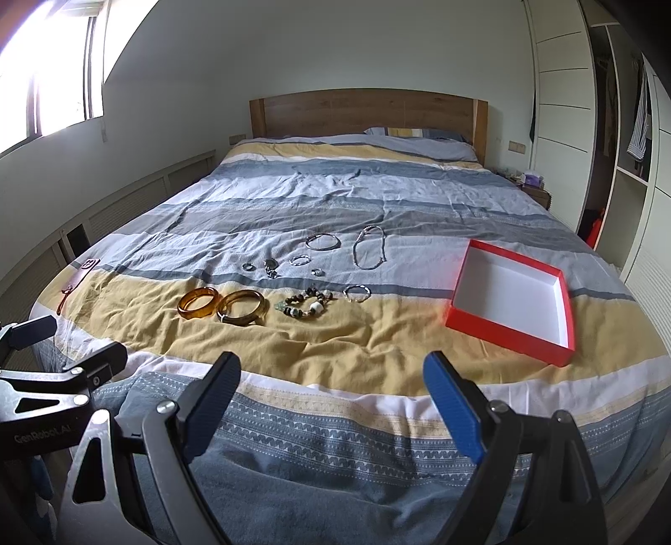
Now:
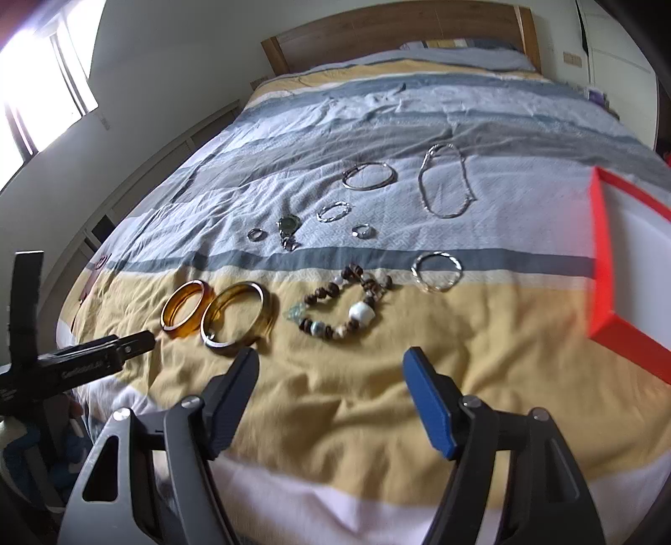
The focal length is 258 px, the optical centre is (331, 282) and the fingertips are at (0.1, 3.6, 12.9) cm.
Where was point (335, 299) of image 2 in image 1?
[301, 302]
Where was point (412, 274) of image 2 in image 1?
[343, 294]
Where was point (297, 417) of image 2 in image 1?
[284, 348]
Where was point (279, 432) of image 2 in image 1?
[275, 355]
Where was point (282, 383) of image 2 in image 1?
[276, 333]
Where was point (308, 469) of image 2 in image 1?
[289, 376]
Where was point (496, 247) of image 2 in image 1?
[391, 284]
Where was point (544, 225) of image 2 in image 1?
[425, 274]
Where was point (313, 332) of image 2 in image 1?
[291, 313]
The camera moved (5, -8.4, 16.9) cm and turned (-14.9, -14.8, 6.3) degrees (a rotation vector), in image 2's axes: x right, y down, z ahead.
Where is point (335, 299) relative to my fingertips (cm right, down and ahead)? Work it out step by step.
Same point in image 1: (301, 302)
Lens distortion: small
With the camera's turn undone = (301, 302) rotated by (14.9, 14.8, -6.3) degrees = (367, 234)
Disparity in y = 234 − 299 = -65 px
Pixels from centre = 234 − 282 = -48 px
Depth = (focal length × move down − pixels from centre × move ahead) / disparity = (258 × (-8.4) − (-48) × 16.9) / (-65) = (-2167.2 − (-811.2)) / (-65) = -1356 / (-65) = 20.9 cm
Right of the camera = (x − centre x) × depth / focal length = (335 − 331) × 20.9 / 258 = 0.3 cm
Down from the camera = (y − centre y) × depth / focal length = (299 − 282) × 20.9 / 258 = 1.4 cm
Offset = (right, down, depth) − fingertips = (0.3, 1.4, 20.9) − (0.1, 3.6, 12.9) = (0.2, -2.2, 8.0) cm
Between the fingers? no
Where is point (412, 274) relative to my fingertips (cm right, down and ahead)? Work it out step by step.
Same point in image 1: (343, 294)
Lens distortion: small
With the camera's turn undone = (343, 294) rotated by (14.9, 14.8, -6.3) degrees = (411, 219)
Disparity in y = 219 − 274 = -55 px
Pixels from centre = 219 − 282 = -63 px
Depth = (focal length × move down − pixels from centre × move ahead) / disparity = (258 × (-8.4) − (-63) × 16.9) / (-55) = (-2167.2 − (-1064.7)) / (-55) = -1102.5 / (-55) = 20.0 cm
Right of the camera ≈ 6.4 cm
Down from the camera ≈ -0.6 cm
Offset = (right, down, depth) − fingertips = (6.4, -0.6, 20.0) − (0.1, 3.6, 12.9) = (6.3, -4.2, 7.1) cm
Between the fingers? no
